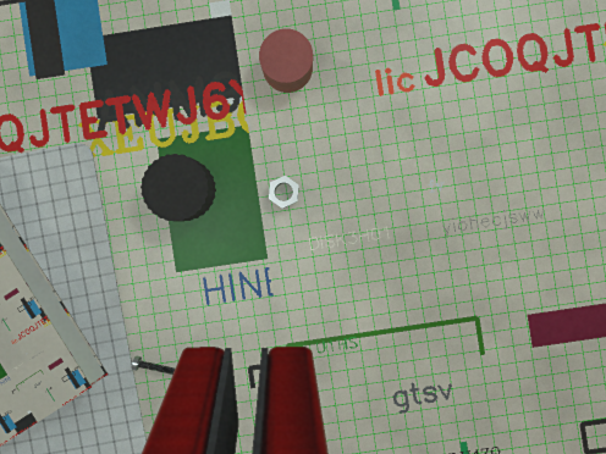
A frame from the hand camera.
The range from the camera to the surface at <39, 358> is 323 millimeters.
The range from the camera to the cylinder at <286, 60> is 320 millimeters.
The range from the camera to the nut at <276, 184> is 338 millimeters.
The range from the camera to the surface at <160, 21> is 347 millimeters.
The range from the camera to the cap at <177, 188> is 322 millimeters.
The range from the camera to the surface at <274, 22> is 346 millimeters.
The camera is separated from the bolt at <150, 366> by 344 millimeters.
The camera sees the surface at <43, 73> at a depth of 348 millimeters.
